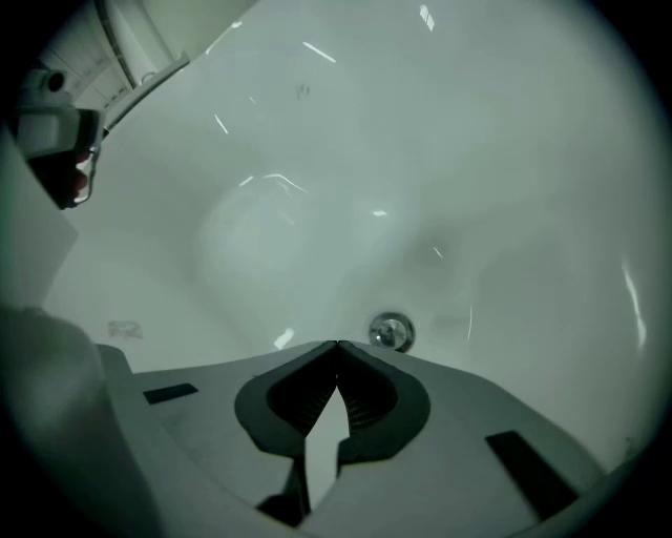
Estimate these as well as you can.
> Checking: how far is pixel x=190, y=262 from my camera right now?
~40.2 centimetres
